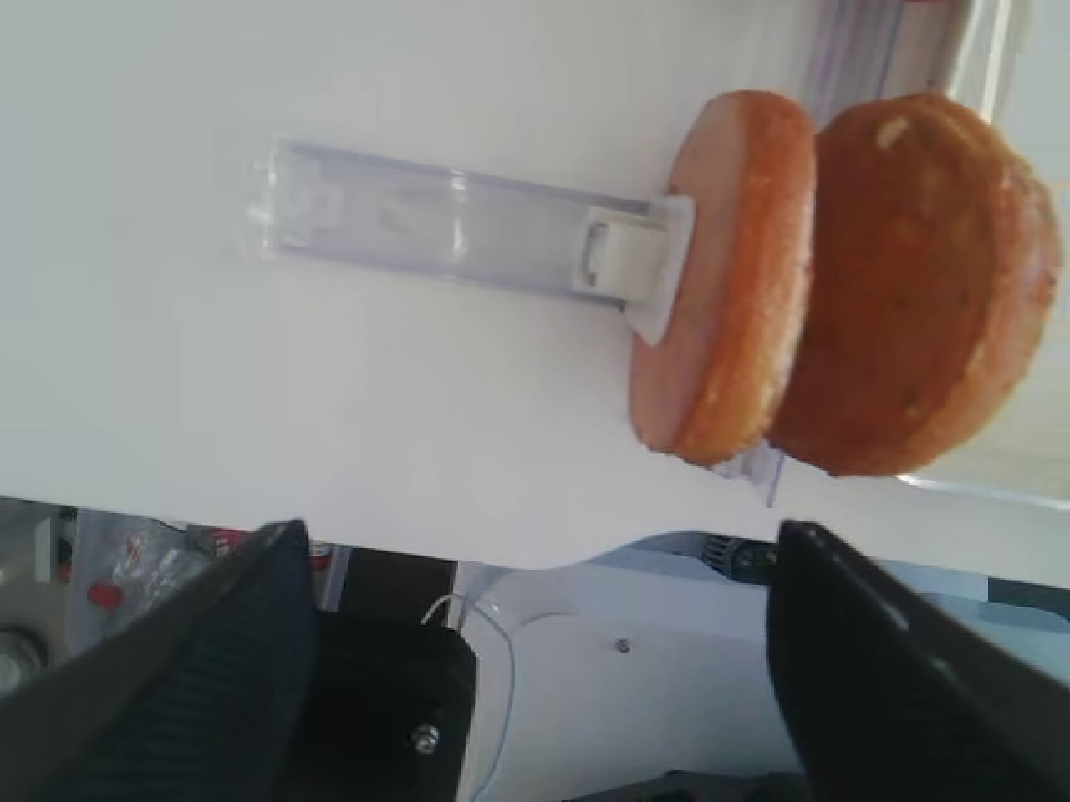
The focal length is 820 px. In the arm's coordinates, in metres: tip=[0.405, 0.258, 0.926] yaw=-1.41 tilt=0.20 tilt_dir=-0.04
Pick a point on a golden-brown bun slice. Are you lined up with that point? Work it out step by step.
Golden-brown bun slice: at (933, 234)
Where the gripper would land: (517, 371)
Gap right in the picture ≈ 0.088 m
Gap up in the picture ≈ 0.044 m
Picture right, in the arm's axes = (cos(yaw), sin(yaw)) = (cos(-1.41), sin(-1.41)) = (0.160, -0.987)
Picture up, in the arm's axes = (-sin(yaw), cos(yaw)) = (0.987, 0.160)
Move = gap right × picture right + gap up × picture up = 0.088 × (0.160, -0.987) + 0.044 × (0.987, 0.160) = (0.058, -0.080) m
New position = tip + move = (0.405, 0.258) + (0.058, -0.080) = (0.463, 0.178) m
Distance to move = √(0.058² + (-0.080)²) = 0.099 m
Lined up (within 0.02 m)? 0.099 ≥ 0.02, so no
